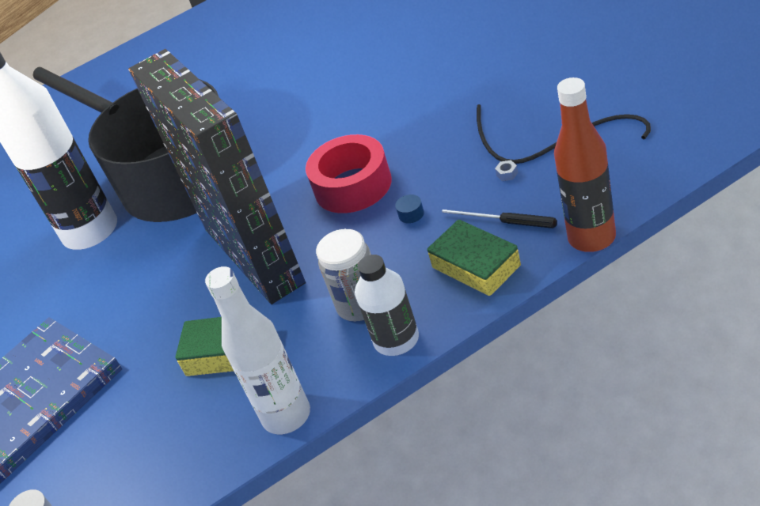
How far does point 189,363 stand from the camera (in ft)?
4.275

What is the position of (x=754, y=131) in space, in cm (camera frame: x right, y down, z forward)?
(49.0, -15.9, 139.8)

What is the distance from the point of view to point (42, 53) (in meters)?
4.009

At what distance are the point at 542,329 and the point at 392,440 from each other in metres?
0.441

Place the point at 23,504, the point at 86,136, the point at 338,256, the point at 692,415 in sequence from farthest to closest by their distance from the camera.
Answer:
the point at 692,415 → the point at 86,136 → the point at 338,256 → the point at 23,504

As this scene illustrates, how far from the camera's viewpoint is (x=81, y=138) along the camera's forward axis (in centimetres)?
177.0

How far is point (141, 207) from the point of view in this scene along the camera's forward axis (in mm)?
1546

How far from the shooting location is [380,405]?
1.237m

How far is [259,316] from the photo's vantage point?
44.55 inches

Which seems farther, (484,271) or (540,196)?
(540,196)

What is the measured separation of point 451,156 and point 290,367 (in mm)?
461

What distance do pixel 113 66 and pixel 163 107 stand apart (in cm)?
70.6

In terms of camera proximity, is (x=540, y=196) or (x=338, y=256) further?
(x=540, y=196)

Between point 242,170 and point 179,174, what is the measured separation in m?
0.227

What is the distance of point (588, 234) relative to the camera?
129.2 cm

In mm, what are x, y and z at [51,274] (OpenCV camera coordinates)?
(-471, 31, 1531)

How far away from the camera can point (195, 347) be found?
4.274 ft
